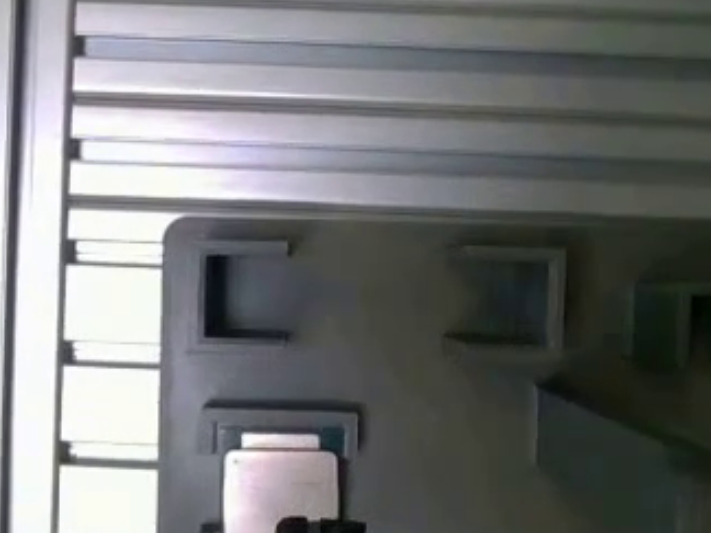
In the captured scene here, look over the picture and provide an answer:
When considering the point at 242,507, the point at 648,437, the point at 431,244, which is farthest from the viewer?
the point at 431,244

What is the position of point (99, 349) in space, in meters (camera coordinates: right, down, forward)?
(-0.100, 0.033, 0.331)

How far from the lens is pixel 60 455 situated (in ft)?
1.080

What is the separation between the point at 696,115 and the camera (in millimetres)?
350

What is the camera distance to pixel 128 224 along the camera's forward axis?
330mm

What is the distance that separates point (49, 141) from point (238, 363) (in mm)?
113

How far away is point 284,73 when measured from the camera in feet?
1.102

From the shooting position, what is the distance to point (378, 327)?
333mm

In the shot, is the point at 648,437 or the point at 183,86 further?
the point at 183,86

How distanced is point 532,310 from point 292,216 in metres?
0.095

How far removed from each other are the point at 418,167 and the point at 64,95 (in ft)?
0.458

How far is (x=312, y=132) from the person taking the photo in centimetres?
33.7

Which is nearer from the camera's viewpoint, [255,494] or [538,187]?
[255,494]

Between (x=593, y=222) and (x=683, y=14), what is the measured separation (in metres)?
0.086

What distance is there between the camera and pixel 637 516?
0.768 feet

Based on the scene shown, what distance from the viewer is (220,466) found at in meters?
0.327

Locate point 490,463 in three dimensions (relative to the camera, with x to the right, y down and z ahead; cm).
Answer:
(5.1, 7.6, 33.8)
